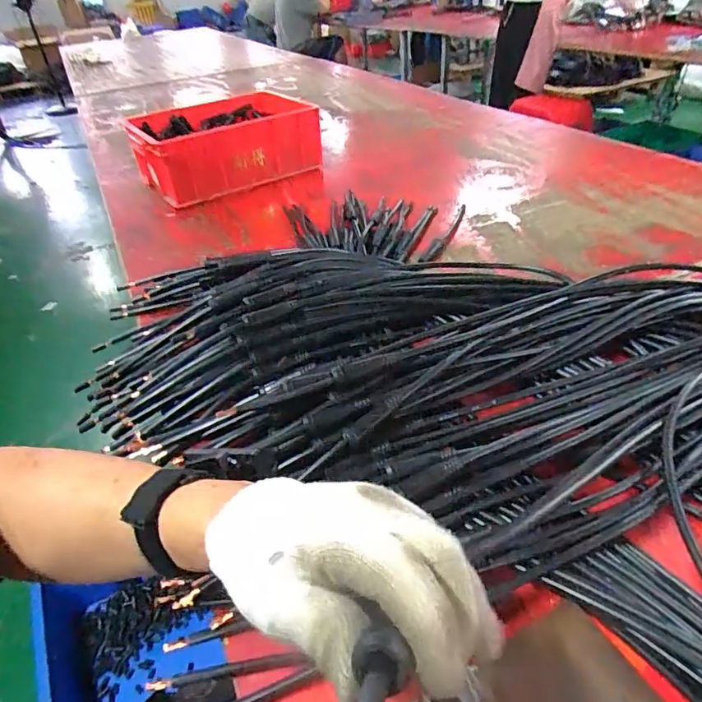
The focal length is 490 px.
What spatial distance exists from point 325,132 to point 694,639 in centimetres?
156.3

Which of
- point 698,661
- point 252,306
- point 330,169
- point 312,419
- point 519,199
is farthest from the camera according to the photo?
point 330,169

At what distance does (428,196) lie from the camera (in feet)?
3.865

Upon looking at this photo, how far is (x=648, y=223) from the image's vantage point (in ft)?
3.057

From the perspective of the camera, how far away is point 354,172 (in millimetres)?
1222

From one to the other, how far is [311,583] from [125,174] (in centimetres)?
139.2

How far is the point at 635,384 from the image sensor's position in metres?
0.546

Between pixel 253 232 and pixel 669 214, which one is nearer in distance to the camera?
pixel 669 214

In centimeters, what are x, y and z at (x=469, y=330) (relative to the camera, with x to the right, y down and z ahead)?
(13.8, -2.3, 57.1)

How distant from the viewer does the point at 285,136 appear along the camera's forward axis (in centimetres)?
115.6

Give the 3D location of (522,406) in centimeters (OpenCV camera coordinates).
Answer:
(18.6, 6.0, 53.5)

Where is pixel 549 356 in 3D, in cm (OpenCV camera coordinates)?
(23.6, 0.6, 58.7)

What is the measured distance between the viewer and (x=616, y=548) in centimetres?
41.7

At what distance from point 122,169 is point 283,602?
140.9 centimetres

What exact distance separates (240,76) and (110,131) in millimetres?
916

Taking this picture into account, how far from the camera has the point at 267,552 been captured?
0.236 meters

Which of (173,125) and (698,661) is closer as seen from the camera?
(698,661)

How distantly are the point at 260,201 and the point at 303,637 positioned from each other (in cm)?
101.4

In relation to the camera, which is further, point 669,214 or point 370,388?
point 669,214

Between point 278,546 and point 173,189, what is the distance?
1.023m

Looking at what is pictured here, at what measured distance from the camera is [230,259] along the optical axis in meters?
0.791

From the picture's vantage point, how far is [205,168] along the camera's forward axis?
107.3 cm

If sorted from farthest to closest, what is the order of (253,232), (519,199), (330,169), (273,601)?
(330,169) → (253,232) → (519,199) → (273,601)
